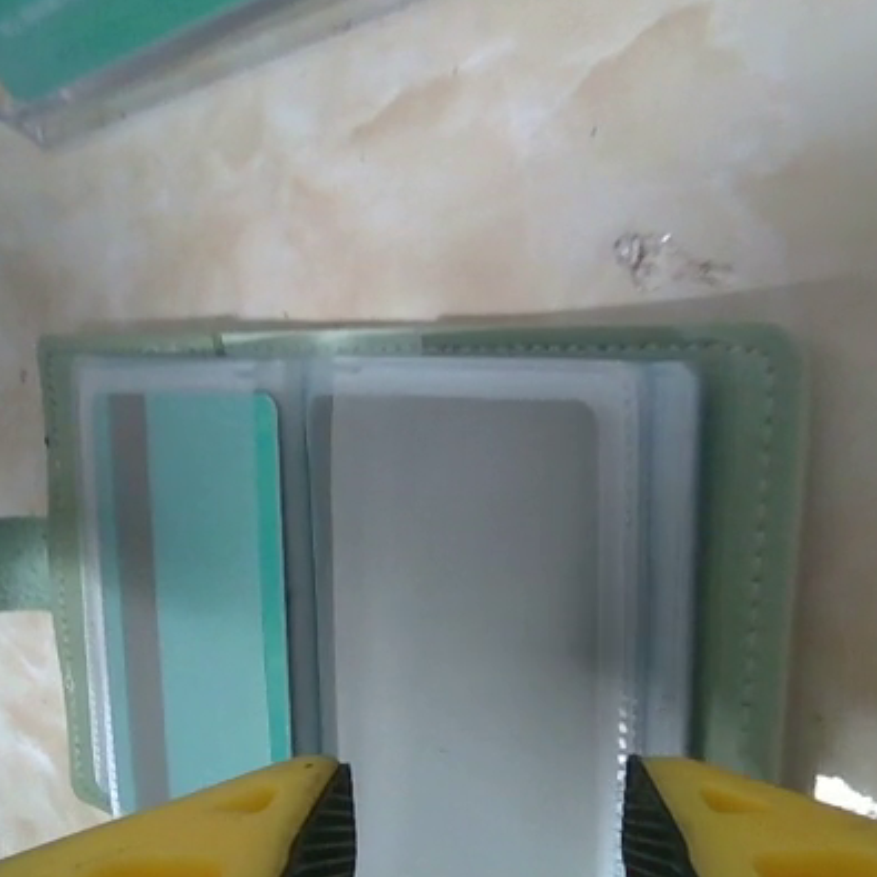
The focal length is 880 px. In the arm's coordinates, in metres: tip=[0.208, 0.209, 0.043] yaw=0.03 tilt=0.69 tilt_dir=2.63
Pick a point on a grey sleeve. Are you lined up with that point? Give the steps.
Grey sleeve: pixel (474, 593)
Spot straight below the gripper: (607, 716)
Error right in the image: about -0.021 m
Error up in the image: about 0.014 m
Image right, in the arm's axes = (cos(yaw), sin(yaw)) = (cos(0.03), sin(0.03)) = (1.000, 0.030)
Image up, in the arm's axes = (-sin(yaw), cos(yaw)) = (-0.030, 1.000)
Move = error right * image right + error up * image up = -0.021 * (1.000, 0.030) + 0.014 * (-0.030, 1.000) = (-0.021, 0.013) m
Goal = tip + move = (0.208, 0.209) + (-0.021, 0.013) = (0.187, 0.222) m
Length of the move = sqrt((-0.021)^2 + 0.013^2) = 0.025 m
Lined up (within 0.02 m)? 0.025 >= 0.02, so no
